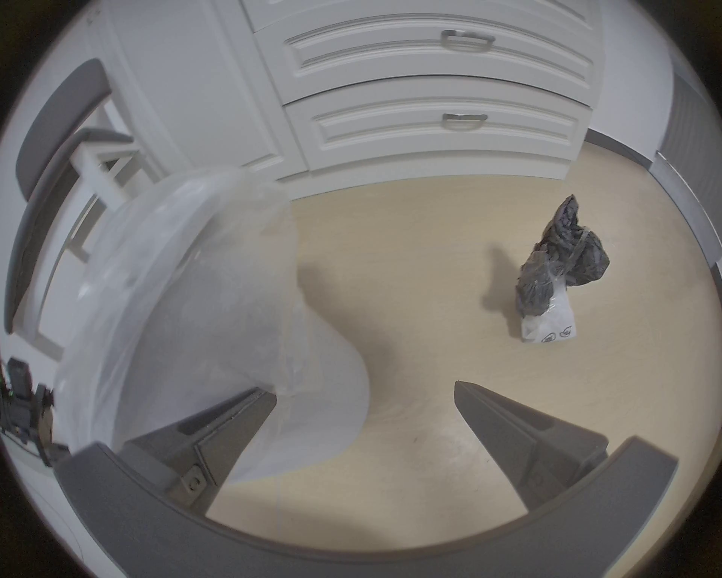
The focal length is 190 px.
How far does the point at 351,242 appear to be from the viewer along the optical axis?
1.367ft

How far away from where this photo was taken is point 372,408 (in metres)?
0.25

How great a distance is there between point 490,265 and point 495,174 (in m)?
0.35

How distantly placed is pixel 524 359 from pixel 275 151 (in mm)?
679

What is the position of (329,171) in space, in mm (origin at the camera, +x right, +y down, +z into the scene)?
(-85, -320, 477)

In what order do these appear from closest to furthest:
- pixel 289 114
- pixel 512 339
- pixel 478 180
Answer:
pixel 512 339 < pixel 289 114 < pixel 478 180

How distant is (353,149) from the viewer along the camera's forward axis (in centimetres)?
41.7

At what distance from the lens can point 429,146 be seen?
0.40 meters

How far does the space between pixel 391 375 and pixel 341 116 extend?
525mm

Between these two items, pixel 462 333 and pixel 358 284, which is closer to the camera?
pixel 462 333

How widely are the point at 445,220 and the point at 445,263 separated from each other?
0.12 m

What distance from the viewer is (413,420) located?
234mm

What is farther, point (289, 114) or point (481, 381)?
point (289, 114)

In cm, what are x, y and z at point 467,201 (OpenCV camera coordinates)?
(26.0, -21.3, 41.3)

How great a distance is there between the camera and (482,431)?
0.06m

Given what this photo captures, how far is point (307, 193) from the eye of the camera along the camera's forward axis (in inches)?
21.24

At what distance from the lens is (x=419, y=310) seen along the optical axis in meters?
0.31

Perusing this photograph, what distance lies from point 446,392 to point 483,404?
21.3cm

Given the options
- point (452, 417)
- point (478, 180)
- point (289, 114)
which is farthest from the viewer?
point (478, 180)

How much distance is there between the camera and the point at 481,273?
0.32 meters

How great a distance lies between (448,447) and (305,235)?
0.50 meters

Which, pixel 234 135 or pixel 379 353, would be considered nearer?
pixel 379 353

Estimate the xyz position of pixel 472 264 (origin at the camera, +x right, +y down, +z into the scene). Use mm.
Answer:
(206, -47, 331)
